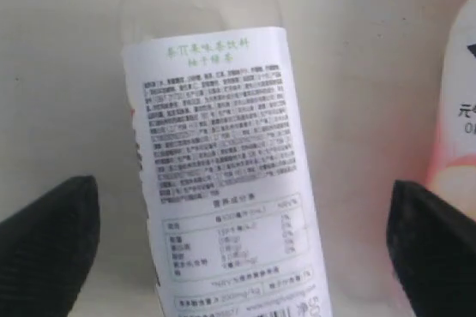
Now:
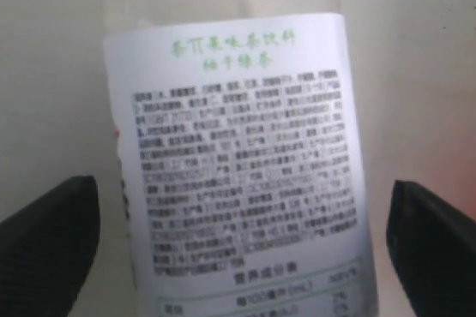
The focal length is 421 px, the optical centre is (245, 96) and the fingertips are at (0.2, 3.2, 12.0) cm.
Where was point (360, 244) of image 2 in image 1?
[299, 183]
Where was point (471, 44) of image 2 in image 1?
[401, 47]
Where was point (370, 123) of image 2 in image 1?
[321, 110]
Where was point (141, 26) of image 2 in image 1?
[146, 38]
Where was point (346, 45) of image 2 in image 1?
[286, 49]
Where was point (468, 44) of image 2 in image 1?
[398, 47]
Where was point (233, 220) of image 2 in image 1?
[211, 164]
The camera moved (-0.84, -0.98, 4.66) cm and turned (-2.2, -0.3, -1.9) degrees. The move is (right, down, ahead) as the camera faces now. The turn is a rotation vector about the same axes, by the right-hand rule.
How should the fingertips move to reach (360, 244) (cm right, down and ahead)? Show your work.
Match in image 1: (299, 183)
Lens distortion: small
With the camera's turn undone = (299, 183) rotated by (2.2, 0.3, 1.9) degrees = (298, 168)
Parallax in y = 168 − 244 = -76 px
Pixels from centre = 168 − 96 = 72 px
Depth = (focal length × move down − pixels from centre × move ahead) ÷ parallax = (421 × (-0.98) − 72 × 4.66) ÷ (-76) = (-412.58 − 335.52) ÷ (-76) = -748.1 ÷ (-76) = 9.8 cm
Right of the camera = (x − centre x) × depth ÷ focal length = (360 − 245) × 9.8 ÷ 421 = 2.7 cm
Down from the camera = (y − centre y) × depth ÷ focal length = (244 − 96) × 9.8 ÷ 421 = 3.4 cm
Offset = (right, down, depth) − fingertips = (2.7, 3.4, 9.8) − (0.2, 3.2, 12.0) = (2.5, 0.2, -2.2) cm
Between the fingers? maybe
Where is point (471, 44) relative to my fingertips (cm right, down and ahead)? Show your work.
Match in image 1: (401, 47)
Lens distortion: small
With the camera's turn undone = (401, 47) rotated by (2.2, 0.3, 1.9) degrees = (406, 36)
Parallax in x = 406 − 471 = -65 px
Pixels from centre = 406 − 245 = 161 px
Depth = (focal length × move right − pixels from centre × move ahead) ÷ parallax = (421 × (-0.84) − 161 × 4.66) ÷ (-65) = (-353.64 − 750.26) ÷ (-65) = -1103.9 ÷ (-65) = 17.0 cm
Right of the camera = (x − centre x) × depth ÷ focal length = (471 − 245) × 17.0 ÷ 421 = 9.1 cm
Down from the camera = (y − centre y) × depth ÷ focal length = (44 − 96) × 17.0 ÷ 421 = -2.1 cm
Offset = (right, down, depth) − fingertips = (9.1, -2.1, 17.0) − (0.2, 3.2, 12.0) = (8.9, -5.3, 5.0) cm
Between the fingers? no
